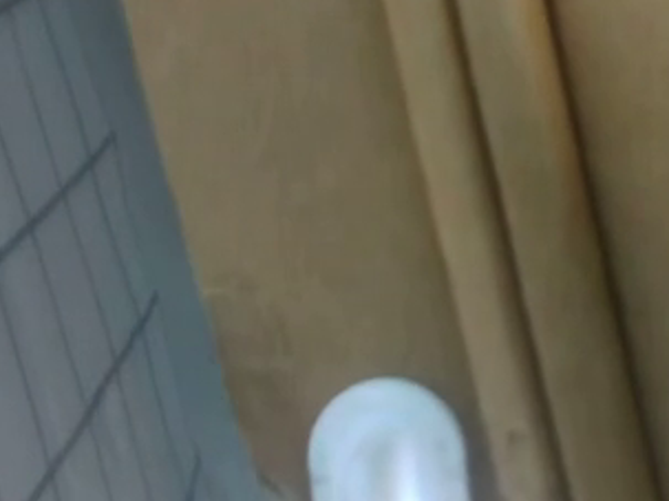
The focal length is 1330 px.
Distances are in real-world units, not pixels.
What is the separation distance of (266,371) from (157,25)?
0.036 metres

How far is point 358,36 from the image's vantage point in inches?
5.02

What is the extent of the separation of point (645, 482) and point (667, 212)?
26 millimetres

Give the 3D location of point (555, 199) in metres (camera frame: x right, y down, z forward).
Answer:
(0.020, -0.005, 0.123)

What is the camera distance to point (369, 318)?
132 mm

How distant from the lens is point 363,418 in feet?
0.432

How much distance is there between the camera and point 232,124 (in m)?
0.133

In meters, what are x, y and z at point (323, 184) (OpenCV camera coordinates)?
(-0.001, -0.007, 0.131)

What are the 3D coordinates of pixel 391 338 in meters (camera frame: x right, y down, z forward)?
(0.006, 0.009, 0.132)

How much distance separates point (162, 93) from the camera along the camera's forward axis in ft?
0.441

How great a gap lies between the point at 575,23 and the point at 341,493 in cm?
5.1

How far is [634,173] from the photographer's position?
0.390ft

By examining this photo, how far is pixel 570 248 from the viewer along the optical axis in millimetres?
123

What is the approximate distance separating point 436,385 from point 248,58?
0.037 m

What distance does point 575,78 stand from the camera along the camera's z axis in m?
0.120

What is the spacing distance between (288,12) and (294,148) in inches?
0.52

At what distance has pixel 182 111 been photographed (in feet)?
0.440

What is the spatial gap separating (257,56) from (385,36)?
0.52 inches
